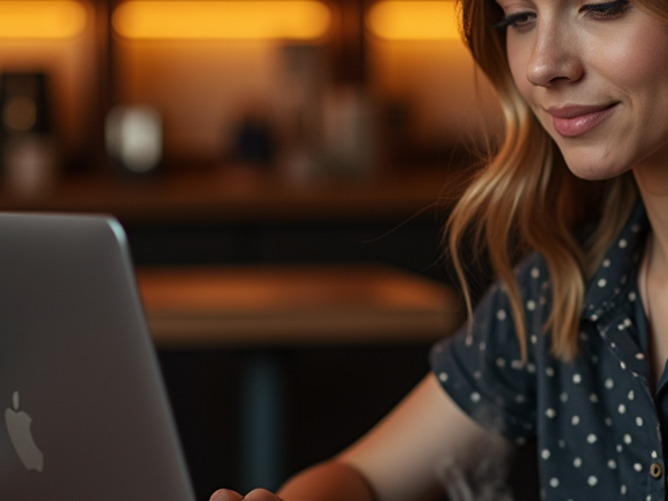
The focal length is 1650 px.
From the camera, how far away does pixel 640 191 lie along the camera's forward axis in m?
1.45

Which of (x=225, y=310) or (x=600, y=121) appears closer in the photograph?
(x=600, y=121)

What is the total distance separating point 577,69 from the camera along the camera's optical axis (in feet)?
4.22

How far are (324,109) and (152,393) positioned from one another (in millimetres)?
3667

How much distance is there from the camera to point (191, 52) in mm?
4671

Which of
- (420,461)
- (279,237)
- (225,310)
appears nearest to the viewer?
(420,461)

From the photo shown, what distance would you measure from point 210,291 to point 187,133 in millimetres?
1762

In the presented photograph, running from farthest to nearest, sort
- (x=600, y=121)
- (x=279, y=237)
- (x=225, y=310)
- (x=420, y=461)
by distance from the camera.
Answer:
(x=279, y=237), (x=225, y=310), (x=420, y=461), (x=600, y=121)

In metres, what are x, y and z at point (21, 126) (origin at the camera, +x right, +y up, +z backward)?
(-0.83, 0.33, -4.38)

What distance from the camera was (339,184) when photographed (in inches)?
166

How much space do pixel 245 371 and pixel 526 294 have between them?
157 cm

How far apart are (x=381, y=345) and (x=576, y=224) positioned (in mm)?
2387

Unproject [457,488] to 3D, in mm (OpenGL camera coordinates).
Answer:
(117, -226, -1575)

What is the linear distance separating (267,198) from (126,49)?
0.86 metres

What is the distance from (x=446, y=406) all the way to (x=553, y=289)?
0.50 ft

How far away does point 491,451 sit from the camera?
1564 mm

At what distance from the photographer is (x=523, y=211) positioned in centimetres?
152

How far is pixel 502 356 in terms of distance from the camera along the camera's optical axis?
1.53 metres

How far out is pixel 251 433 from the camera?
312 centimetres

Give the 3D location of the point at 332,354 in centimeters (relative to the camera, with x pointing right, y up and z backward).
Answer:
(0, -25, -395)

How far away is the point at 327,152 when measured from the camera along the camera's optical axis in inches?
173

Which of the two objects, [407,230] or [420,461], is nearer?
[420,461]
